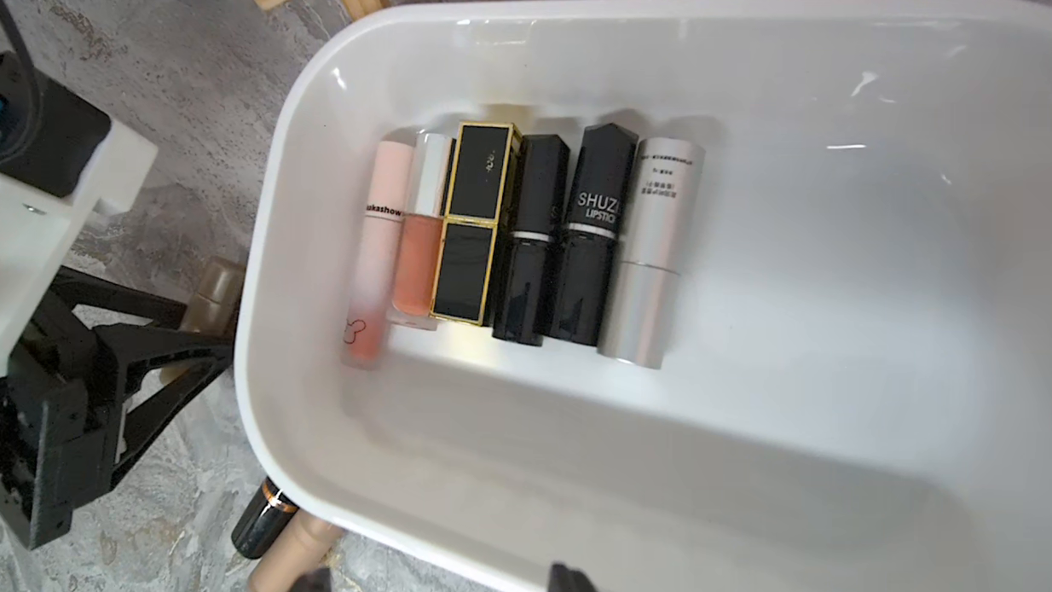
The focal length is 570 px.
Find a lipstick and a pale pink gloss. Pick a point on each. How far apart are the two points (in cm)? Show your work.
Lipstick: pixel (610, 144), depth ≈ 20.7 cm
Pale pink gloss: pixel (389, 179), depth ≈ 24.5 cm
Gap across the image ≈ 8.4 cm
Depth gap = 24.5 − 20.7 = 3.8 cm
Distance = √(gap across the image² + depth gap²) = √(8.4² + 3.8²) = 9.2 cm
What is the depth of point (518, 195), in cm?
21.9
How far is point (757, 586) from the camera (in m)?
0.172
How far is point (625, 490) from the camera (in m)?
0.213
